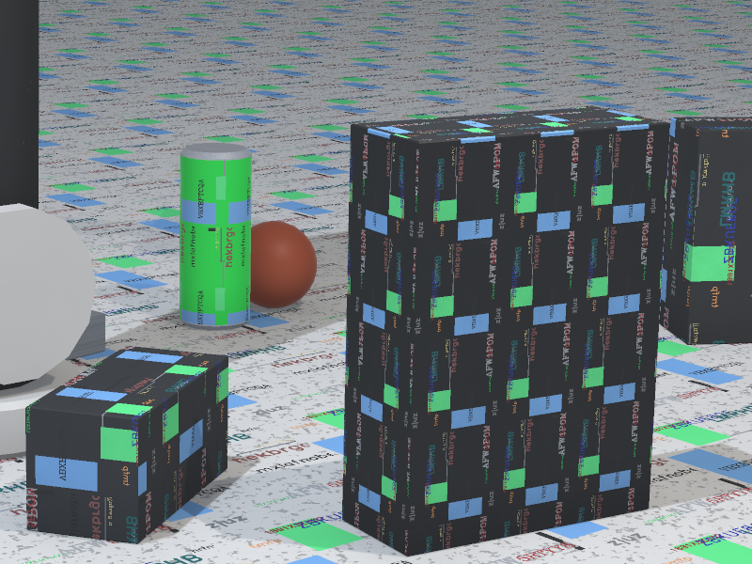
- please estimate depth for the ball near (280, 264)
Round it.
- 1.6 metres
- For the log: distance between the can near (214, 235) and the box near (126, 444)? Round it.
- 0.5 metres
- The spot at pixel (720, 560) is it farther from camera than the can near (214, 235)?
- nope
